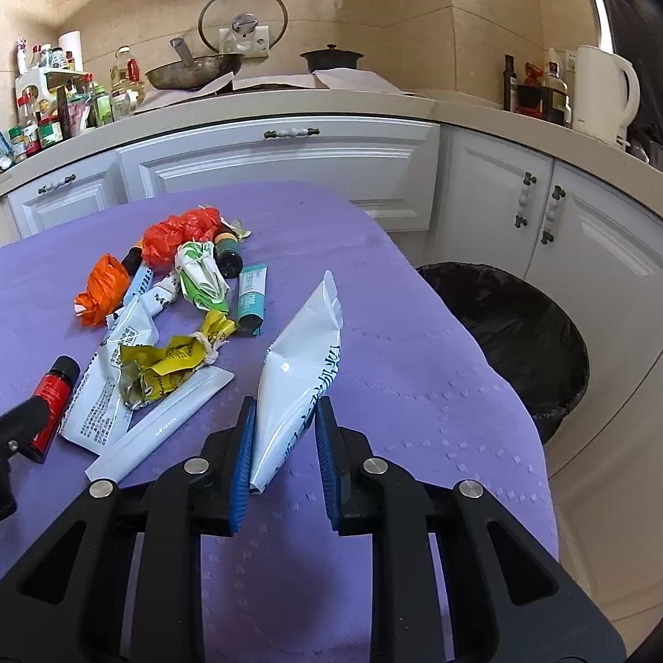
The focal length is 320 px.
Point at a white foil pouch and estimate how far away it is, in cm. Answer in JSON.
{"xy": [302, 360], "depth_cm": 12.7}
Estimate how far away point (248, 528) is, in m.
0.108
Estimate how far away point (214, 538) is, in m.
0.104
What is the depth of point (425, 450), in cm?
12.7
